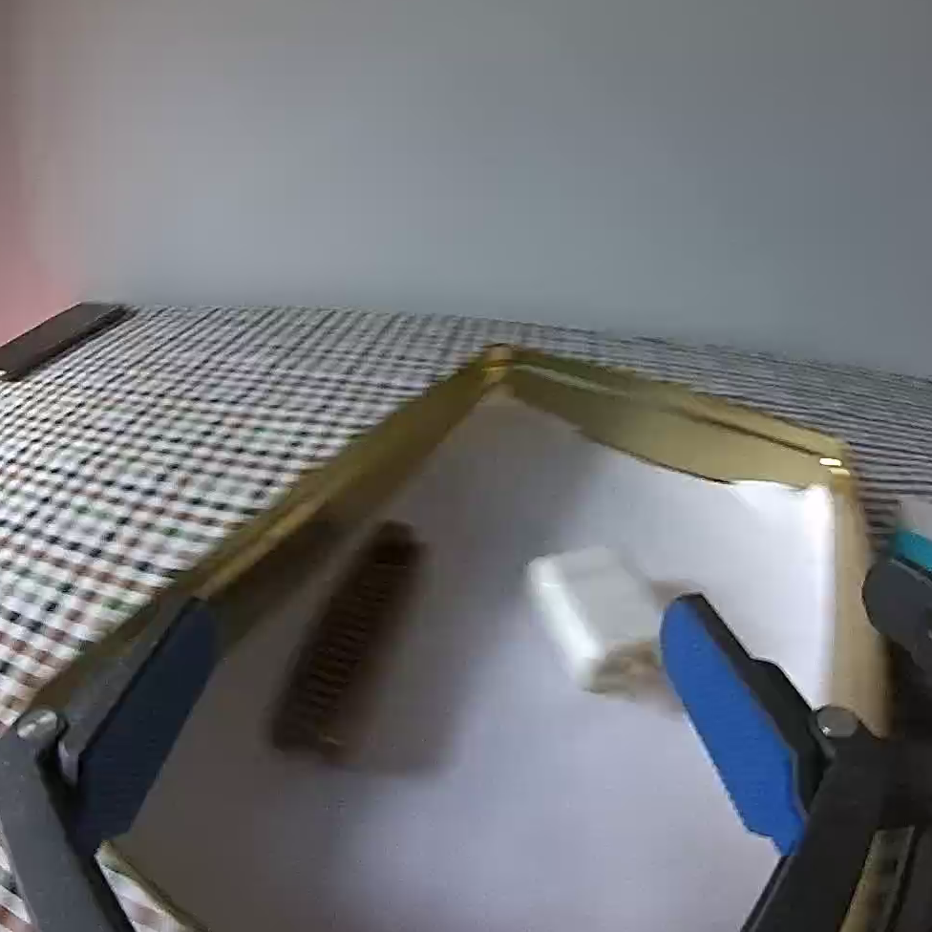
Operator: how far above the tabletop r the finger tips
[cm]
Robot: 5.9
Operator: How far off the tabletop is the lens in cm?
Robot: 15.4
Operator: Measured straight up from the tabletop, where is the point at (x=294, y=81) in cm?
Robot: 20.1
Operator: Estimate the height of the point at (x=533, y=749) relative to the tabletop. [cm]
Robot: 0.0
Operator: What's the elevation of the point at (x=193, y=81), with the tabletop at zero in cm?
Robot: 21.3
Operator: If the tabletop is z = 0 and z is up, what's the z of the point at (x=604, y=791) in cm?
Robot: 0.0
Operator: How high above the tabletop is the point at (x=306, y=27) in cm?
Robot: 24.9
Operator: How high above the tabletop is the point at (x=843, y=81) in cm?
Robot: 25.9
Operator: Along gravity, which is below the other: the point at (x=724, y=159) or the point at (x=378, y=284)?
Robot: point at (x=378, y=284)
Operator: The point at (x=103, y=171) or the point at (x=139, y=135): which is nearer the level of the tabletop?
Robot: point at (x=103, y=171)
